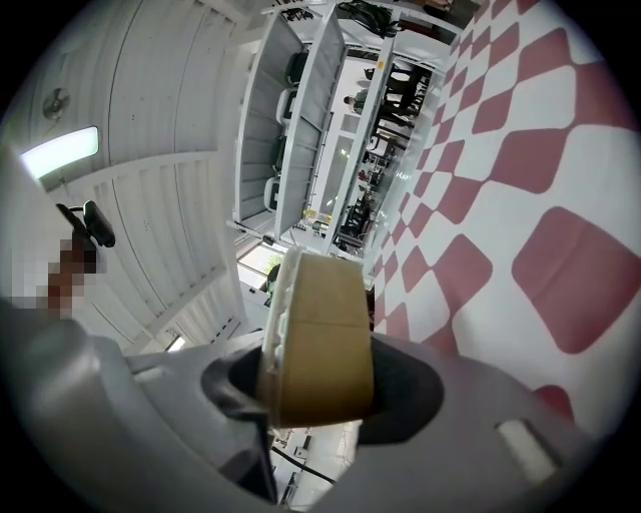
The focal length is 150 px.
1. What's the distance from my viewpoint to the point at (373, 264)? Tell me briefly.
The point at (373, 264) is at a depth of 114.2cm.
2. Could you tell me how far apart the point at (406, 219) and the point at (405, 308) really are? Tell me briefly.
The point at (405, 308) lies at a distance from the point at (406, 219) of about 24.7cm.
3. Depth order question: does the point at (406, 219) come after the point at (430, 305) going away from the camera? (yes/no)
yes
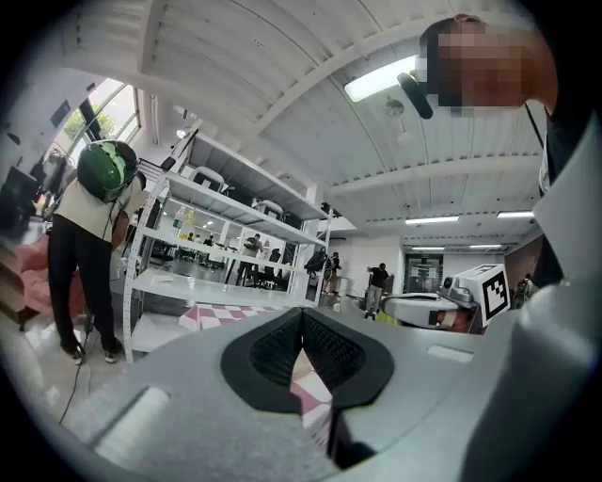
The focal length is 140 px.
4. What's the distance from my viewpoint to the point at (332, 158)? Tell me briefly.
The point at (332, 158) is at a depth of 237.0cm.
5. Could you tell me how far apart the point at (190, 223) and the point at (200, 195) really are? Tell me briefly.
The point at (200, 195) lies at a distance from the point at (190, 223) of about 28.1cm.
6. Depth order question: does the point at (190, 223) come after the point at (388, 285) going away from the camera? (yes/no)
no
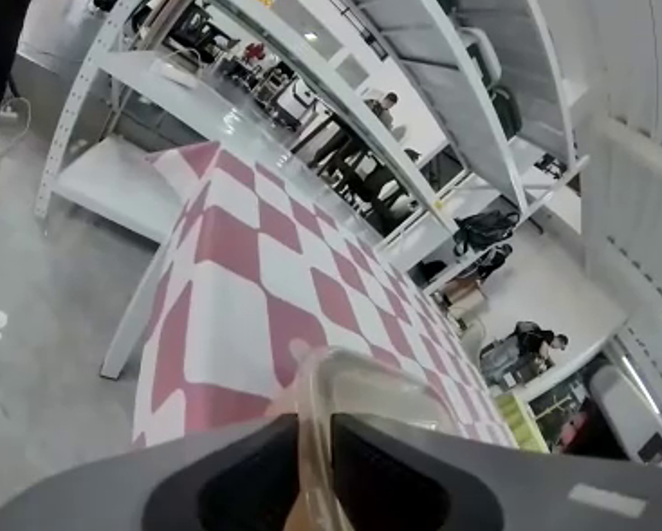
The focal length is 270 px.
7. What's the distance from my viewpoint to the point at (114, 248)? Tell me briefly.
The point at (114, 248) is at a depth of 101.7cm.
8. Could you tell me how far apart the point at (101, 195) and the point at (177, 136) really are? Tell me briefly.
The point at (177, 136) lies at a distance from the point at (101, 195) of about 70.7cm.
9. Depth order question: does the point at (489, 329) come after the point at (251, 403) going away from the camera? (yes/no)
yes
